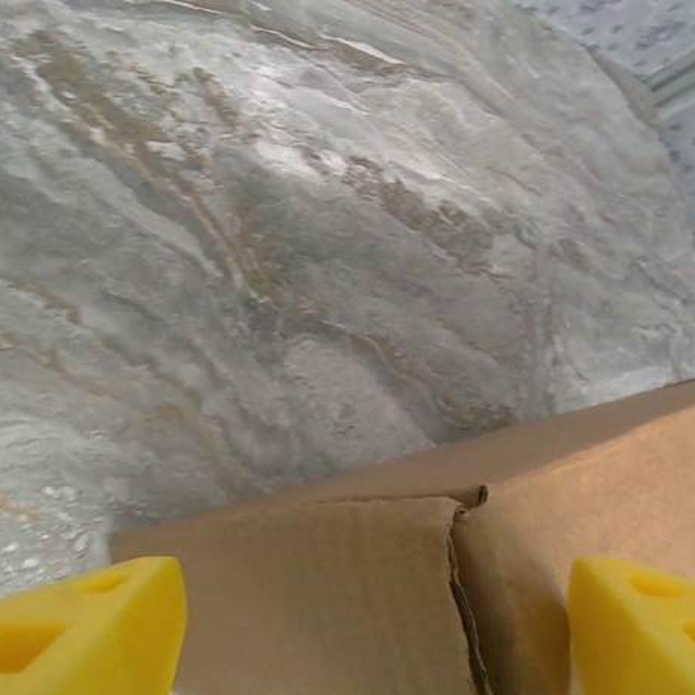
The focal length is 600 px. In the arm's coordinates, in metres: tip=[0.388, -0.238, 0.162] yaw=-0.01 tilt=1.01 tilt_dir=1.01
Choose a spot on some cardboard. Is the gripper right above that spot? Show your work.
Cardboard: pixel (382, 596)
Where the gripper would land: (373, 590)
Offset right in the picture ≈ 0.004 m
Offset up in the picture ≈ -0.001 m
Picture right, in the arm's axes = (cos(yaw), sin(yaw)) = (cos(-0.01), sin(-0.01)) = (1.000, -0.010)
Picture up, in the arm's axes = (-sin(yaw), cos(yaw)) = (0.010, 1.000)
Move = offset right · picture right + offset up · picture up = 0.004 · (1.000, -0.010) + (-0.001) · (0.010, 1.000) = (0.004, -0.001) m
New position = tip + move = (0.388, -0.238) + (0.004, -0.001) = (0.392, -0.239) m
Length of the move = √(0.004² + (-0.001)²) = 0.004 m
Lined up (within 0.02 m)? 0.004 < 0.02, so yes
